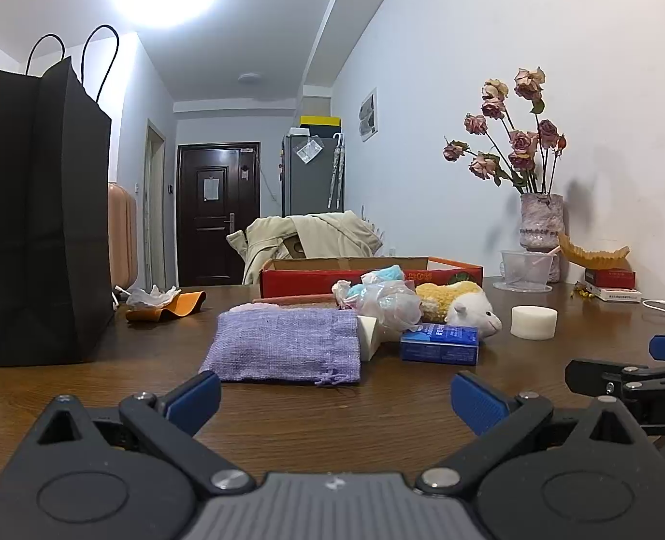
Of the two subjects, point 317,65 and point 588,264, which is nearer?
point 588,264

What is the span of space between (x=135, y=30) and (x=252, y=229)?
262.2 cm

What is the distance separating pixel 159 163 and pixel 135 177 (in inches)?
41.44

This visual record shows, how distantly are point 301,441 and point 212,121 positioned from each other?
515.1cm

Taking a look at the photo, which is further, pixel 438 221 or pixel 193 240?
pixel 193 240

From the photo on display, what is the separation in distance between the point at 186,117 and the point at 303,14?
105.11 inches

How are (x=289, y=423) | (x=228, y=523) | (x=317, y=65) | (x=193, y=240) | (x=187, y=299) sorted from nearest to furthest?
1. (x=228, y=523)
2. (x=289, y=423)
3. (x=187, y=299)
4. (x=317, y=65)
5. (x=193, y=240)

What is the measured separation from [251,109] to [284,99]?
0.475 meters

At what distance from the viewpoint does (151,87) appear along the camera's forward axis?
124.09 inches

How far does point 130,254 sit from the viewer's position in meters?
0.686

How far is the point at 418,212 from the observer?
184.9cm

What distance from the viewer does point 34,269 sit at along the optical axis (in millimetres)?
270

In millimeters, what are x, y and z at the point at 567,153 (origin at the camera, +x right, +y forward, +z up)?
(659, 828, 338)

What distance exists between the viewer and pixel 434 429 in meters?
0.208

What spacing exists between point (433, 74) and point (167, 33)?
8.193 ft

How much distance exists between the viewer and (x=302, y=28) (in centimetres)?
271.1

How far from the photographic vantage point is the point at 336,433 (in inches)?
8.24

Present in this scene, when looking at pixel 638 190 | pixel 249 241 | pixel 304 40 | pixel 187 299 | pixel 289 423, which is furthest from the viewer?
pixel 304 40

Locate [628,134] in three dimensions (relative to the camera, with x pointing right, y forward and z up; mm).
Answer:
(704, 603, 337)

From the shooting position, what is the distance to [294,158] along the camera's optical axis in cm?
322.5

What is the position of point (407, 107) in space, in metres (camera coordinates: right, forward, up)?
(0.423, 1.887, 0.931)

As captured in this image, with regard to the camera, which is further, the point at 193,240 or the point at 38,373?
the point at 193,240

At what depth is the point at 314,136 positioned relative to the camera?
3234mm
